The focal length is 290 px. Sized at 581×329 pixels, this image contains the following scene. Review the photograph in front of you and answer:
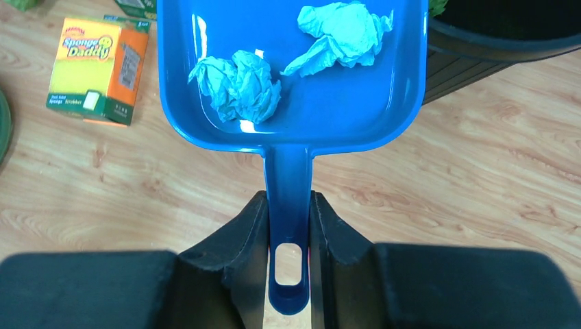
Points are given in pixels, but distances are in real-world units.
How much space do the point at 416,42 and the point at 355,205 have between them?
0.315m

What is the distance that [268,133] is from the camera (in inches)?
5.76

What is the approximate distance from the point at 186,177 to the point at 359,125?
32.5cm

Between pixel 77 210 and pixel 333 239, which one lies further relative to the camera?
pixel 77 210

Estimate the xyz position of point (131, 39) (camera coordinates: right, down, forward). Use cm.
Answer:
(-20.6, -16.3, 38.4)

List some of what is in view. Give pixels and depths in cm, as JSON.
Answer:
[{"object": "blue dustpan", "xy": [329, 116], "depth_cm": 14.5}]

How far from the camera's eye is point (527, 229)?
421 mm

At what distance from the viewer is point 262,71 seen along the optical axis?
0.440ft

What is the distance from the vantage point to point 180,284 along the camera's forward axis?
4.1 cm

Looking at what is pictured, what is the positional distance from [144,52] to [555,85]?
2.038 ft

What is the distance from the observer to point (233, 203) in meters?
0.412

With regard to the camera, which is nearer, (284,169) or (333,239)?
(333,239)

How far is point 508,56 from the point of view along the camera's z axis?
165mm

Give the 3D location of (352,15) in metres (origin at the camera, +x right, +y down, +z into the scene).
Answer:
(0.028, -0.063, 0.125)

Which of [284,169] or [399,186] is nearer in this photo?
[284,169]

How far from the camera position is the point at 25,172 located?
406mm

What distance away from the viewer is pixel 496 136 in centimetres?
43.4

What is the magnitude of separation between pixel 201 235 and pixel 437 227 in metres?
0.334
